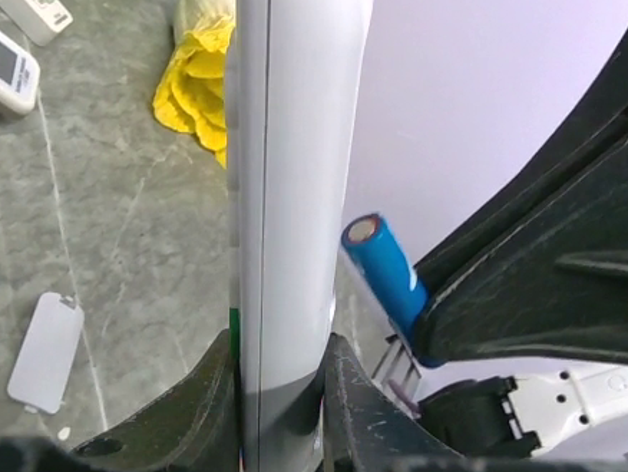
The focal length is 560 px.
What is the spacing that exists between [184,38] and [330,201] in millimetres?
464

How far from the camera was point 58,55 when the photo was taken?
407mm

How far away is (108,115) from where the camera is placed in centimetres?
42.5

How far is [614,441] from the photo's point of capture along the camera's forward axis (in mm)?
733

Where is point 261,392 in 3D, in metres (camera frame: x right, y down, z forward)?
(-0.010, 0.031, 0.110)

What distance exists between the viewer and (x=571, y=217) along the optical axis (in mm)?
120

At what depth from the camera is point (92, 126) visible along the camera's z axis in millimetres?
402

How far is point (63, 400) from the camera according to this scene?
0.270 m

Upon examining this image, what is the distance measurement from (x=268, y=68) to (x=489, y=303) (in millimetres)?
75

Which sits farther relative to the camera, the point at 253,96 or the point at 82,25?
the point at 82,25

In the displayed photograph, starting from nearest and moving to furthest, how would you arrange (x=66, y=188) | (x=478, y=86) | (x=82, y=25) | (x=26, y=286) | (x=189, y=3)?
(x=26, y=286) → (x=66, y=188) → (x=82, y=25) → (x=189, y=3) → (x=478, y=86)

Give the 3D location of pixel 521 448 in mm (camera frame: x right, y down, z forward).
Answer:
(159, 163, 419)

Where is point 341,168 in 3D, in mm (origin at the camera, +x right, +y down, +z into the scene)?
(4, -10, 89)

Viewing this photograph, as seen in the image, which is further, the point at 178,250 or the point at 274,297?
the point at 178,250

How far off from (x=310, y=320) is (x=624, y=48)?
0.351 feet

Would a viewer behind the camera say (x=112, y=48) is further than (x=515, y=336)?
Yes

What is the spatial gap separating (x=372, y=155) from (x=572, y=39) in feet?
0.892

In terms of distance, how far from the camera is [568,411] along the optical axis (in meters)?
0.422

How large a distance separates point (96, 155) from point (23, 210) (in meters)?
0.092

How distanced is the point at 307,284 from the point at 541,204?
6.2 cm

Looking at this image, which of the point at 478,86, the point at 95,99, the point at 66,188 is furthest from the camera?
the point at 478,86

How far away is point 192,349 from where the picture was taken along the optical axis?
37.8cm

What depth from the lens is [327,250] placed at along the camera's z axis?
96 mm
